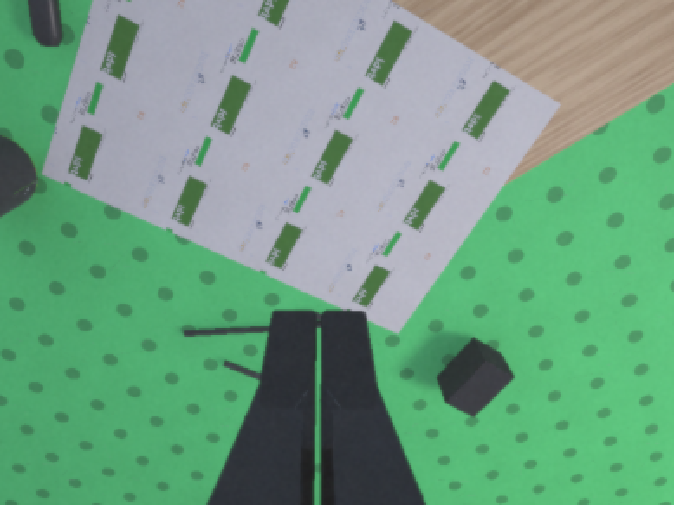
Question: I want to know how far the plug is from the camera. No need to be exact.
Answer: 11 in

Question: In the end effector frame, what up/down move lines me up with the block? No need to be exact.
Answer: down 7 in

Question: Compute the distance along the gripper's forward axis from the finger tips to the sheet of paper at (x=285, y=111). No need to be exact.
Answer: 10 in

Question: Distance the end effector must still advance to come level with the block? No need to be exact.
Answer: 9 in

